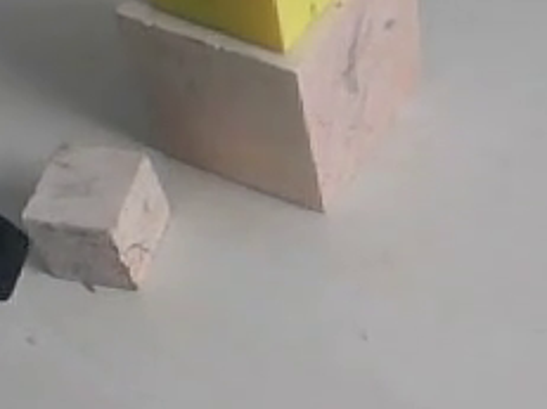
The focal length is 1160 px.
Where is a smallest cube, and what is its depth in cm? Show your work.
Location: (100, 211)
Edge pixels: (78, 281), (116, 149)
Apparent size = √((116 − 78)² + (281 − 149)²) = 137 px
True size ≈ 5.4 cm
Distance from the camera = focal length × true size / apparent size = 1160 × 5.4 / 137 = 45.7 cm
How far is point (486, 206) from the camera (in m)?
0.444
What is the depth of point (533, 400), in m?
0.397
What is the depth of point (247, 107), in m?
0.427
